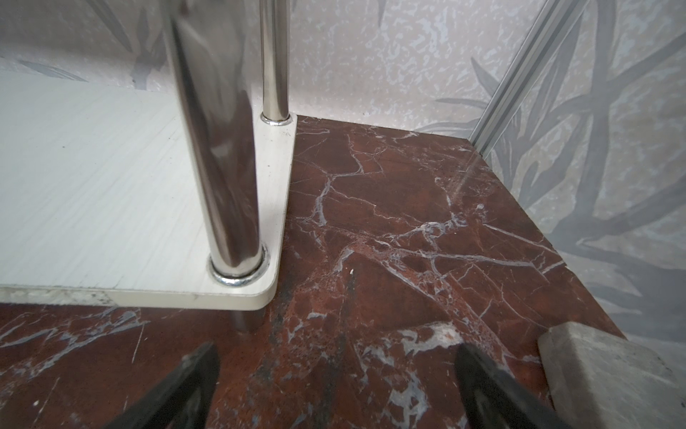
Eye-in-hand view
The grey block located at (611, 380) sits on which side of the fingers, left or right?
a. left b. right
b
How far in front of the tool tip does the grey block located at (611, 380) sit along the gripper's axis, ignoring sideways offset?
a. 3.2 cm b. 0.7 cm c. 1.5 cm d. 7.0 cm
a
